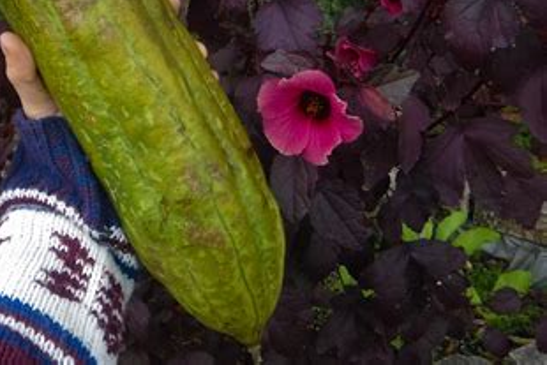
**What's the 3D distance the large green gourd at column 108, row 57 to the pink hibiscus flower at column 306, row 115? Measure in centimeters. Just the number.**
17.3

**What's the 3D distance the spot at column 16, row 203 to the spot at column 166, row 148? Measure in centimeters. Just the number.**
15.3

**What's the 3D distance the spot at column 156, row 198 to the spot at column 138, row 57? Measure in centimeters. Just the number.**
10.8

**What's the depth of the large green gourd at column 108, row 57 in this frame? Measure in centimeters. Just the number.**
95.8

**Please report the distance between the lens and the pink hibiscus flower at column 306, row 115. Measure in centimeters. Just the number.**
102.1

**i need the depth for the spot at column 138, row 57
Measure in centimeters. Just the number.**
95.9

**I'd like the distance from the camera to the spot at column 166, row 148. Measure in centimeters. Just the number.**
96.1

